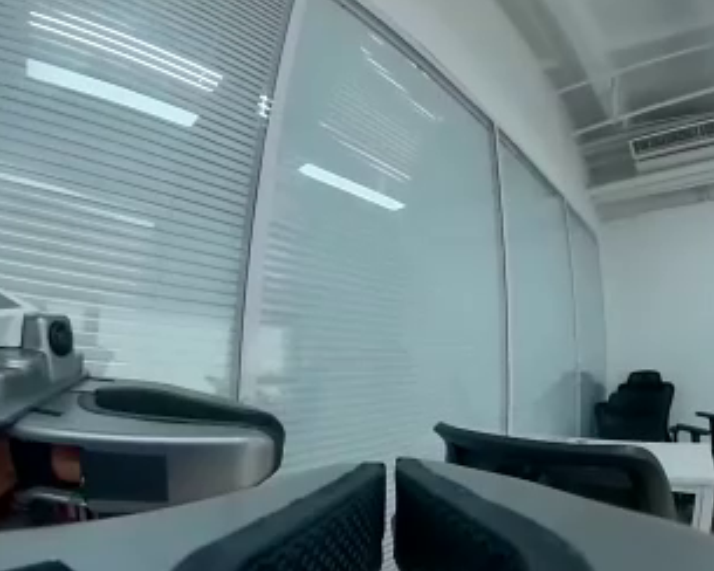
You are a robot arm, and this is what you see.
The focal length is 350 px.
What depth would a depth sensor at the camera report for pixel (76,179) in cm? Use a full sentence. Answer: Seen from the camera, pixel (76,179) lies at a depth of 47.1 cm.
What depth would a depth sensor at the camera report for pixel (675,19) in cm? Use a full sentence. Answer: Seen from the camera, pixel (675,19) lies at a depth of 129.3 cm.
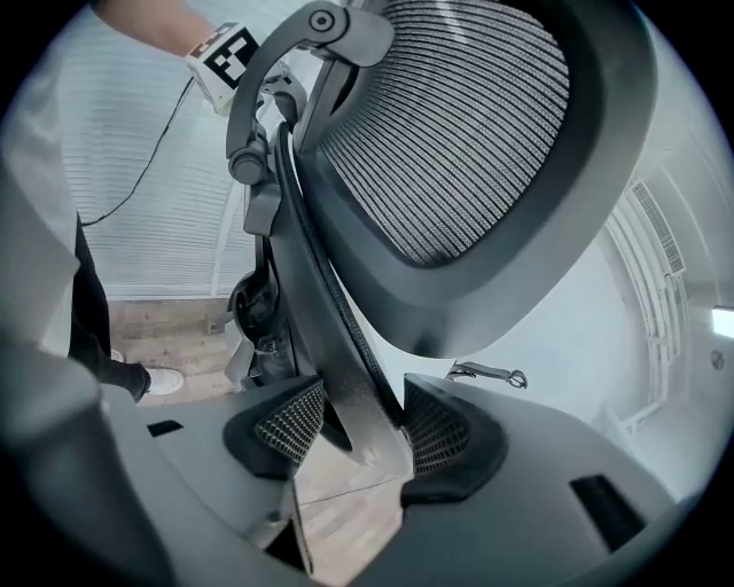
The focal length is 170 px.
What depth would a depth sensor at the camera report for pixel (307,276) in cm? Use a full sentence. Answer: Seen from the camera, pixel (307,276) lies at a depth of 10.8 cm.
What depth would a depth sensor at the camera report for pixel (289,259) in cm? Use a full sentence. Answer: Seen from the camera, pixel (289,259) lies at a depth of 11.3 cm.
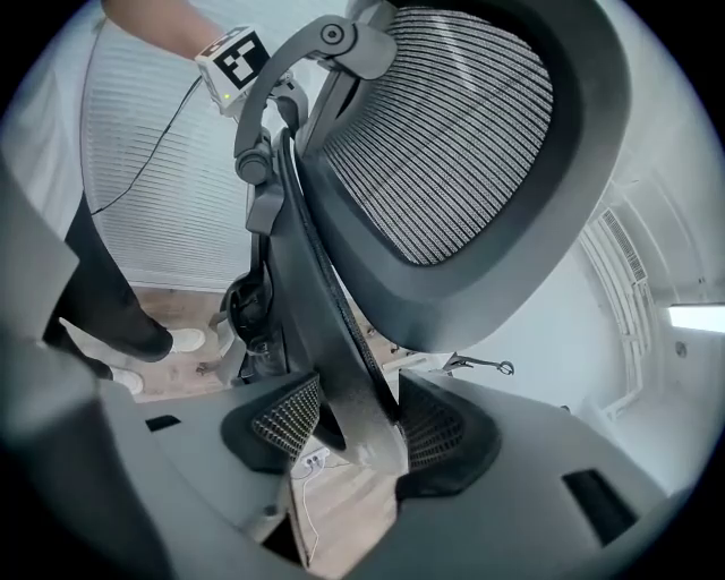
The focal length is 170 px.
What depth would a depth sensor at the camera report for pixel (503,354) in cm? Use a full sentence. Answer: Seen from the camera, pixel (503,354) lies at a depth of 166.0 cm.
What depth would a depth sensor at the camera report for pixel (509,347) in cm? Use a full sentence. Answer: Seen from the camera, pixel (509,347) lies at a depth of 164.5 cm.
